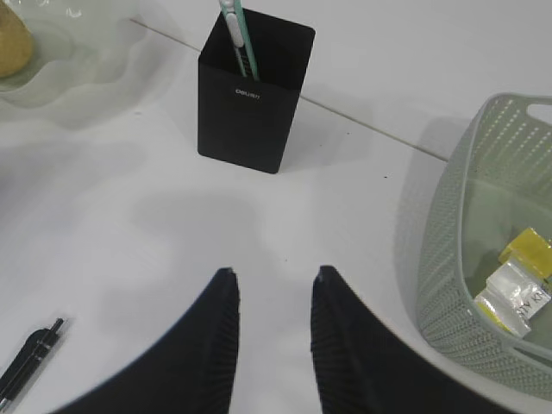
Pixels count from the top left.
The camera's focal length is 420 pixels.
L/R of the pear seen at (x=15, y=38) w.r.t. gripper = left
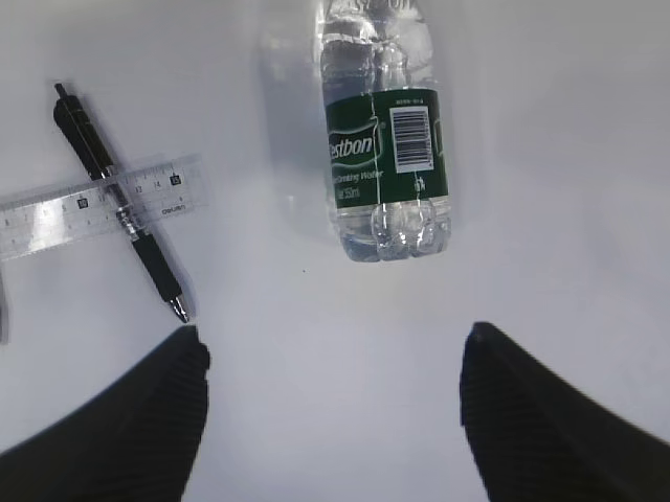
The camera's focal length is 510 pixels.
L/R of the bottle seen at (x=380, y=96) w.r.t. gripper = right
